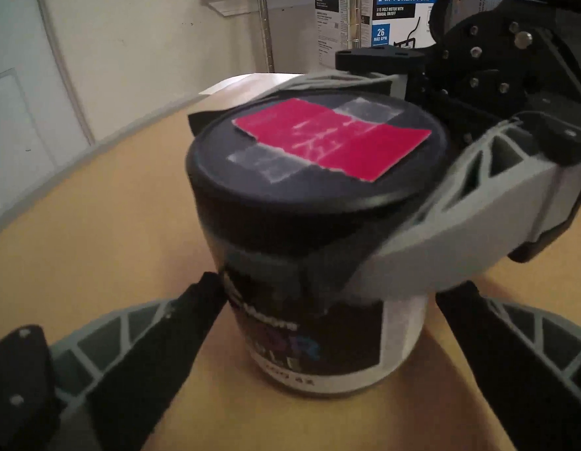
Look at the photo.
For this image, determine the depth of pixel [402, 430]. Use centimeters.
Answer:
9.7 cm
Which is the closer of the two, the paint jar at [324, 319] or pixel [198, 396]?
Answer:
the paint jar at [324, 319]
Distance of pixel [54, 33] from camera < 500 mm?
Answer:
no
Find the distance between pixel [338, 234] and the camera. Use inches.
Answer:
2.5 in
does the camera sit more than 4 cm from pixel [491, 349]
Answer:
yes
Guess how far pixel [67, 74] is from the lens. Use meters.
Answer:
0.770 m
